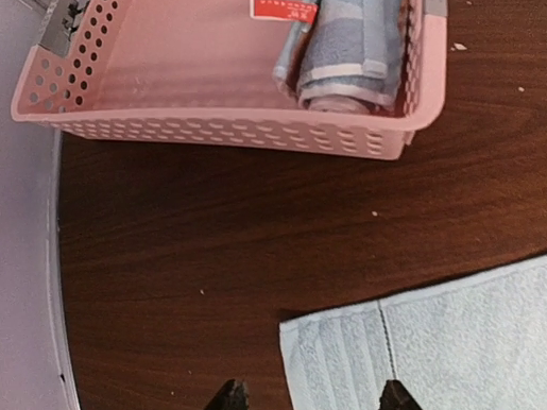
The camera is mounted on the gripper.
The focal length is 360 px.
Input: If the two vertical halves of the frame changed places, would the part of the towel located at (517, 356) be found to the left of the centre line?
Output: yes
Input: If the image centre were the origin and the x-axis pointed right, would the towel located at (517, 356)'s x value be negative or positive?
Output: positive
